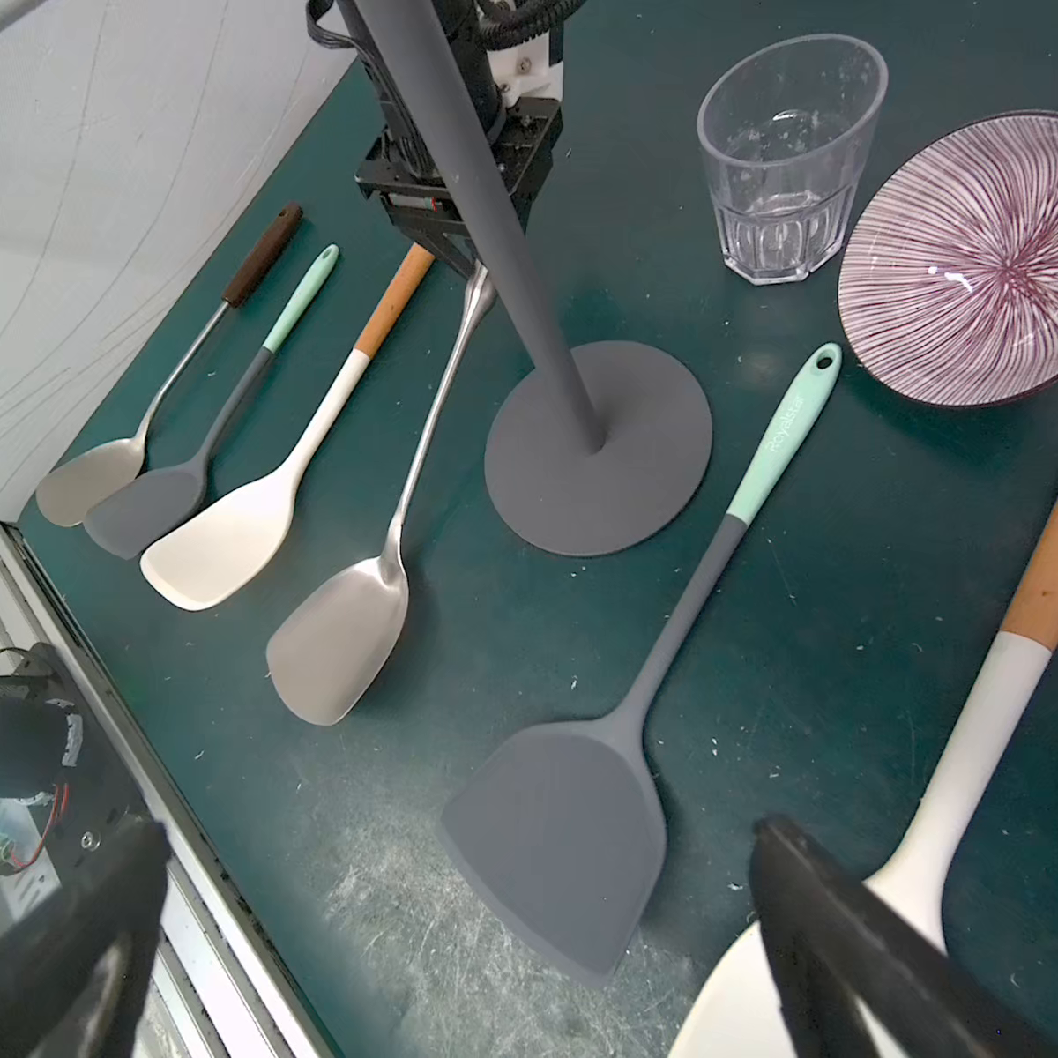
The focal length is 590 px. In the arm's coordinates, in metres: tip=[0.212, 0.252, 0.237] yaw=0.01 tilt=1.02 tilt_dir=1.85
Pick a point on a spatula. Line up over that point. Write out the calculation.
Spatula: pixel (556, 821)
Where the gripper would land: (647, 863)
Error right in the picture: about -0.039 m
Error up in the picture: about 0.016 m
Picture right, in the arm's axes = (cos(yaw), sin(yaw)) = (cos(0.01), sin(0.01)) = (1.000, 0.010)
Picture up, in the arm's axes = (-sin(yaw), cos(yaw)) = (-0.010, 1.000)
Move = error right * picture right + error up * picture up = -0.039 * (1.000, 0.010) + 0.016 * (-0.010, 1.000) = (-0.039, 0.016) m
New position = tip + move = (0.212, 0.252) + (-0.039, 0.016) = (0.173, 0.268) m
Distance to move = sqrt((-0.039)^2 + 0.016^2) = 0.042 m
Already lined up (within 0.02 m)? 0.042 >= 0.02, so no
